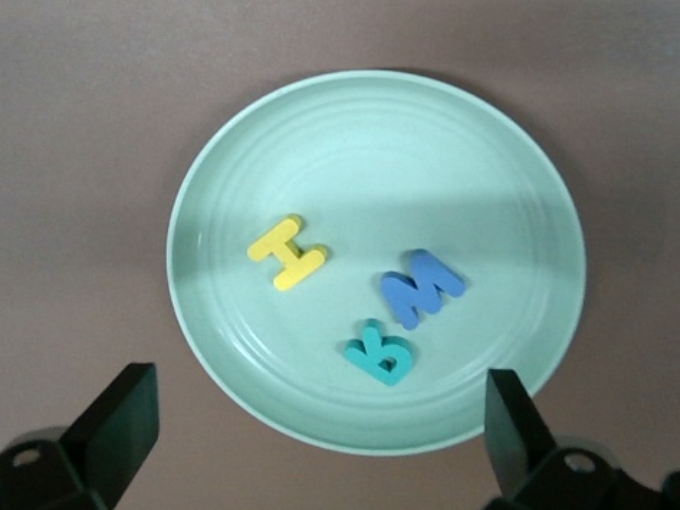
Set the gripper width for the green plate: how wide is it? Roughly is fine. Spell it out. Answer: One hundred ninety-eight millimetres.
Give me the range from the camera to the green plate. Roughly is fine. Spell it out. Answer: Two hundred seventy-one millimetres.
